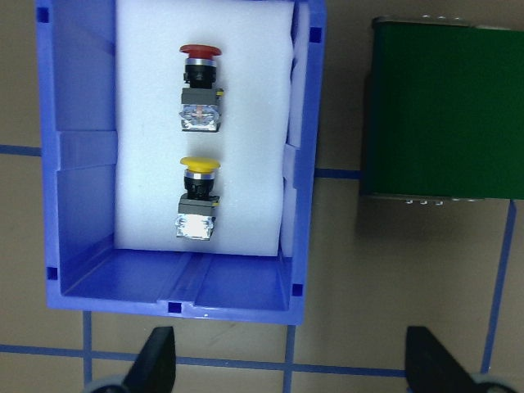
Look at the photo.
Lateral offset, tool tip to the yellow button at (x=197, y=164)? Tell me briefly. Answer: That's 3.0 in left.
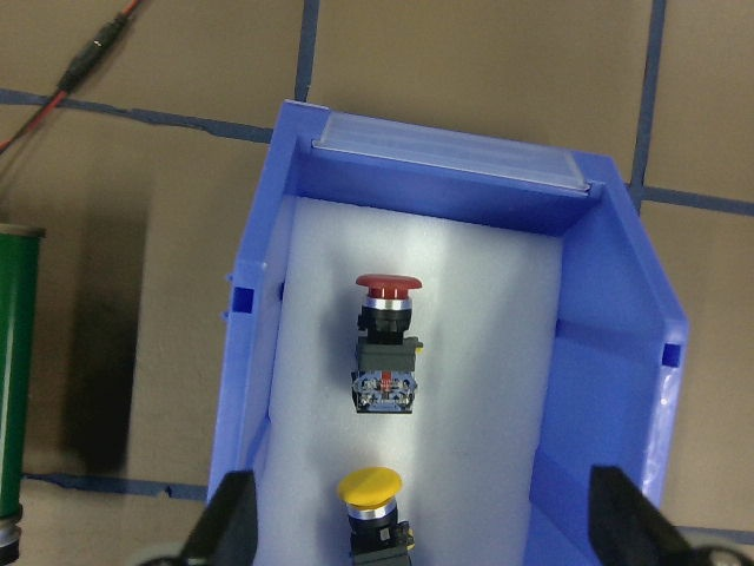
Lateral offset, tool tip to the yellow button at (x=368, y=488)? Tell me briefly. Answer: That's 0.7 in left.
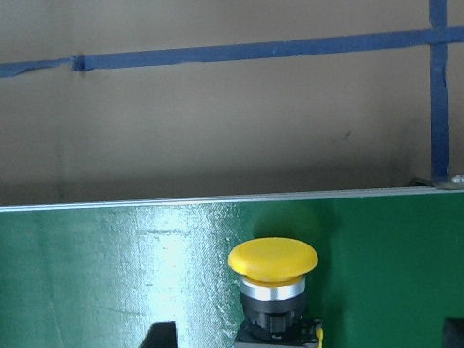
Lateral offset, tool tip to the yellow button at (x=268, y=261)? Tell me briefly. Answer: That's 0.6 in left.
